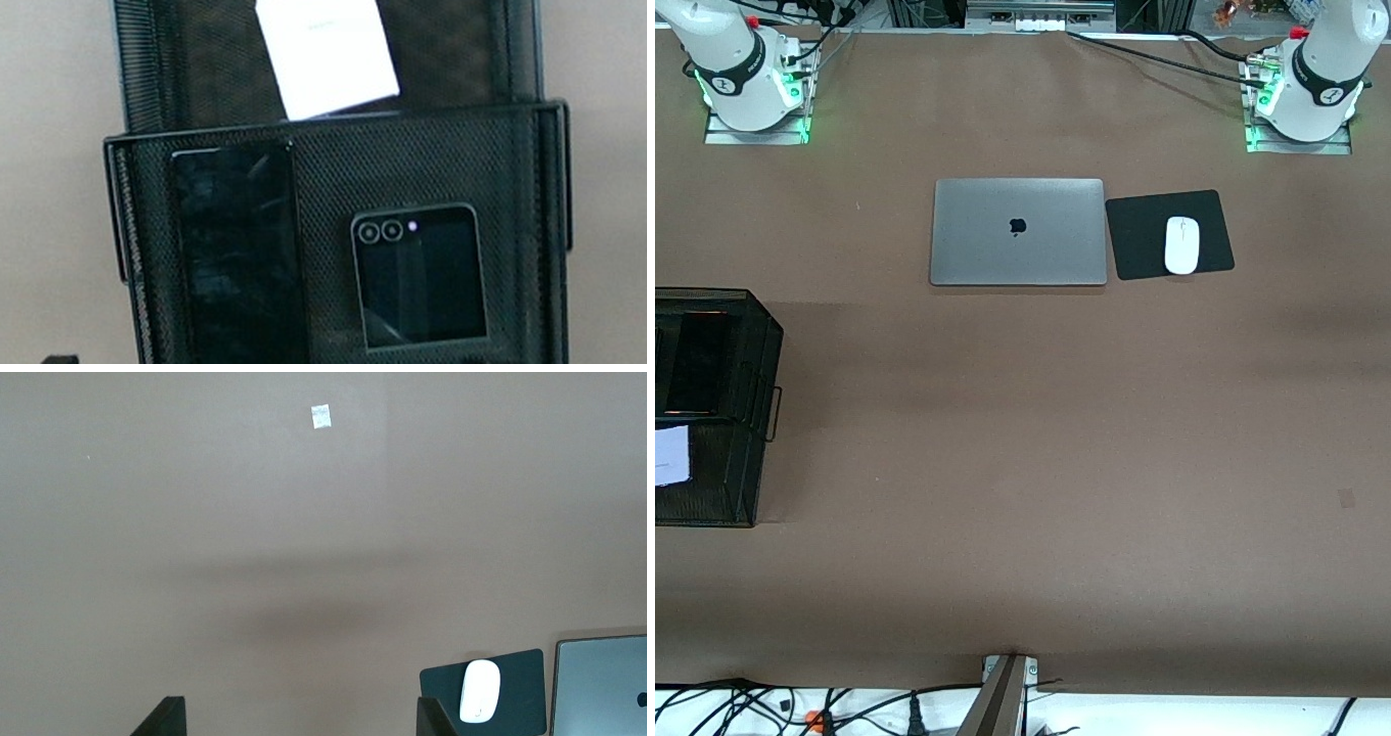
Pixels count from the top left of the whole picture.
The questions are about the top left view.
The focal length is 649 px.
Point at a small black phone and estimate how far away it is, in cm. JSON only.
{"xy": [418, 277], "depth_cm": 37.1}
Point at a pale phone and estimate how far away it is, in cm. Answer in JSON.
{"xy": [328, 43], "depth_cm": 41.3}
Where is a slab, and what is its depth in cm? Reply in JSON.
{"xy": [243, 269], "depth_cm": 38.0}
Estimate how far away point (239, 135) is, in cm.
37.5
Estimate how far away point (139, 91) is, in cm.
40.0
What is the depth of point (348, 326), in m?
0.394
